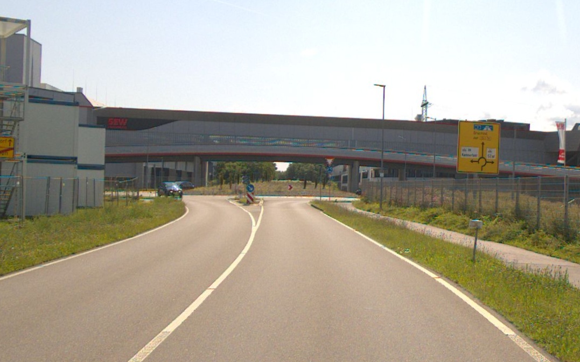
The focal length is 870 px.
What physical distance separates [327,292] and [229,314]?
2434mm

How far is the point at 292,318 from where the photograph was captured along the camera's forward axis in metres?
10.3

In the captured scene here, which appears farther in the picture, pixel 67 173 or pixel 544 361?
pixel 67 173

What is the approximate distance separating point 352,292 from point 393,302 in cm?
106

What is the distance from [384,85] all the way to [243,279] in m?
43.4

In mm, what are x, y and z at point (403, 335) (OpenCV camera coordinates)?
(1183, 1534, 8979)

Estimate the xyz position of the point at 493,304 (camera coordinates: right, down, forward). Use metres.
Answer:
(2.68, 1.56, 11.32)

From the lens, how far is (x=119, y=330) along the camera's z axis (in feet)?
31.1

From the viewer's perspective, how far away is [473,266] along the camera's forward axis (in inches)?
616

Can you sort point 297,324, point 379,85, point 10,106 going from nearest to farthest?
1. point 297,324
2. point 10,106
3. point 379,85

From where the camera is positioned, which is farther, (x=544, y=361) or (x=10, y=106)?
(x=10, y=106)

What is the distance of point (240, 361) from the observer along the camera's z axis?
7764 millimetres

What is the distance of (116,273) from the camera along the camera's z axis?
1584cm

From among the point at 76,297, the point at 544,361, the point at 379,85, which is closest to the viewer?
the point at 544,361

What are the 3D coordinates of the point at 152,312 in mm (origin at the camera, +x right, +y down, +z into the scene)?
(-1686, 1548, 10952)

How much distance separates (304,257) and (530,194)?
11696 mm

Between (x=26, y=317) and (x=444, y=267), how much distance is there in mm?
8089

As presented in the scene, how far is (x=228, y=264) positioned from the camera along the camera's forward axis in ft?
57.0

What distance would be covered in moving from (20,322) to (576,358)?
20.4 feet

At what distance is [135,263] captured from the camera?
1779cm

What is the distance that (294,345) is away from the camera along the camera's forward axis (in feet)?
28.0

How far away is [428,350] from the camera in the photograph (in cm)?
819

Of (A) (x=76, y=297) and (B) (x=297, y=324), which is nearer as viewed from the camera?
(B) (x=297, y=324)
